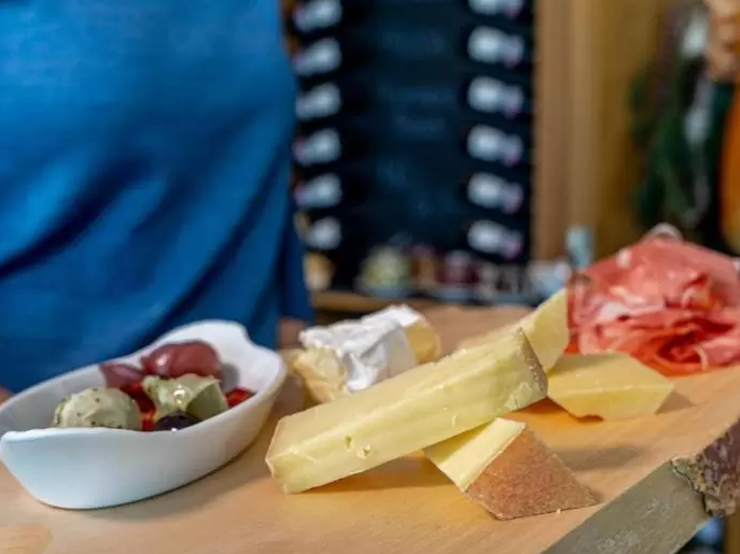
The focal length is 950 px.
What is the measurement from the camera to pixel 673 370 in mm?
523

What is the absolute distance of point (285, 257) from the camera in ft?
2.55

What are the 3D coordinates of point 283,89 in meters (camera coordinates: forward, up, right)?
(0.69, 0.13, -0.06)

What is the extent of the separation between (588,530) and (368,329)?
163 millimetres

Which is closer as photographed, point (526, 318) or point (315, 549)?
point (315, 549)

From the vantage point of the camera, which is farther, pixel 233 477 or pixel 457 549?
pixel 233 477

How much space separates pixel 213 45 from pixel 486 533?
41 centimetres

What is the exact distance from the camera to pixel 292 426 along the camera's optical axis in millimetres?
401

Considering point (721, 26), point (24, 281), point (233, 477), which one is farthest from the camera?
point (721, 26)

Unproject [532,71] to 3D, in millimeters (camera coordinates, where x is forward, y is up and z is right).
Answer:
(1491, 329, 259)

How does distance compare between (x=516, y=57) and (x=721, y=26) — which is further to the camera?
(x=516, y=57)

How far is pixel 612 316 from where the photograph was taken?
0.54 meters

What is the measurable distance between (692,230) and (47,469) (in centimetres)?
122

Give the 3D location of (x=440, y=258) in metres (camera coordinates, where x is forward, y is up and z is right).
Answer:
(1.60, 0.03, 0.12)

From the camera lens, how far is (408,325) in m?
0.51

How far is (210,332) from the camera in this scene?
52cm

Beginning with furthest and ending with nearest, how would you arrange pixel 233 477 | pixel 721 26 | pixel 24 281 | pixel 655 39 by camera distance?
pixel 655 39 → pixel 721 26 → pixel 24 281 → pixel 233 477

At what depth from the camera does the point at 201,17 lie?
631 mm

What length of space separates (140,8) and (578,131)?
889 mm

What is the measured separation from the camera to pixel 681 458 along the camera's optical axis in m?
0.40

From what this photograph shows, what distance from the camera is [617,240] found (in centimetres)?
142

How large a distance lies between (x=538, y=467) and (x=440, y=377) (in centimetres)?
5

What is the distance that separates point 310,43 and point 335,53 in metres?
0.06
